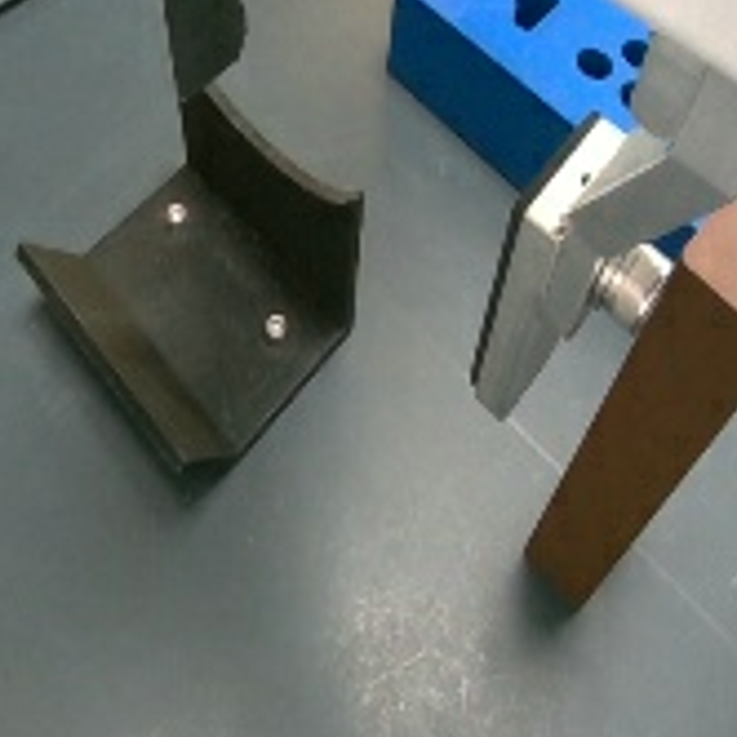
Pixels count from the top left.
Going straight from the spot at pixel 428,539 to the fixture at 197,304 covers 5.5 inches.
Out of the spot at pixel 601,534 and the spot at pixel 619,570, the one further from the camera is the spot at pixel 619,570.
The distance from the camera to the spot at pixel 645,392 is 8.3 inches.
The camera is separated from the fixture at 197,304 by 13.3 inches.
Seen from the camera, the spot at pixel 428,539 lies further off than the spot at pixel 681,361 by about 4.4 inches.
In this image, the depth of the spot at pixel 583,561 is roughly 10.9 inches.
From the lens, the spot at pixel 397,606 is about 11.5 inches away.
